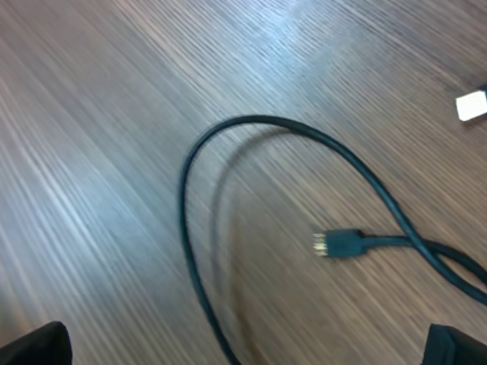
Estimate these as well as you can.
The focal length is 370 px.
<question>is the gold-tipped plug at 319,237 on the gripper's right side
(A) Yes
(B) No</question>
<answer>(A)</answer>
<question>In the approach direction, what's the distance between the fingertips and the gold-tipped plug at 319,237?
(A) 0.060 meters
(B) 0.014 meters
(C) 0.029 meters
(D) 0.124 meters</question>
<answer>(D)</answer>
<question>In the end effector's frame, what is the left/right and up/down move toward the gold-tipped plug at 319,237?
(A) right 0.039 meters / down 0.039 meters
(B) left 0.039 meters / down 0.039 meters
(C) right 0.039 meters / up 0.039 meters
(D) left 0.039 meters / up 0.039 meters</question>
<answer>(A)</answer>
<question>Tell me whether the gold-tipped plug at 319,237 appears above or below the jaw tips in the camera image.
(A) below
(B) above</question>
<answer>(B)</answer>
